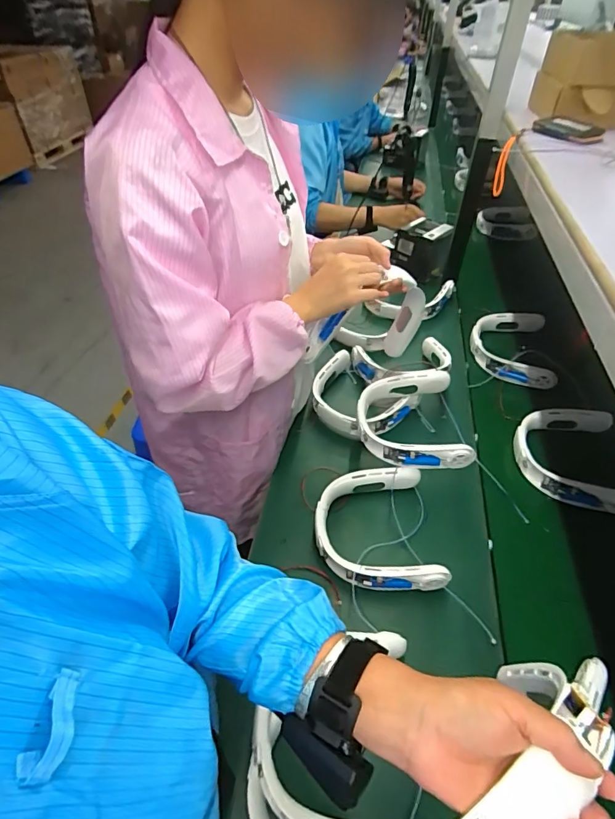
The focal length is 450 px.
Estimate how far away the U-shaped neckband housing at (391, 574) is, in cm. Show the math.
Edge pixels: (328, 567), (446, 567)
Physical size ≈ 20.8 cm
Size in pixels = 446 - 328 = 118 px
Distance from the camera = focal length · physical size / size in pixels = 450 · 20.8 / 118 = 79.3 cm
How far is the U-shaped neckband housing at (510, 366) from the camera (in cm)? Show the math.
Edge pixels: (473, 325), (556, 384)
Physical size ≈ 27.6 cm
Size in pixels = √((556 - 473)² + (384 - 325)²) = 102 px
Distance from the camera = focal length · physical size / size in pixels = 450 · 27.6 / 102 = 121.8 cm
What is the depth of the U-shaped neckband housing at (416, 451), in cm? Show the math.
Edge pixels: (364, 446), (471, 446)
Physical size ≈ 21.9 cm
Size in pixels = 471 - 364 = 107 px
Distance from the camera = focal length · physical size / size in pixels = 450 · 21.9 / 107 = 92.1 cm
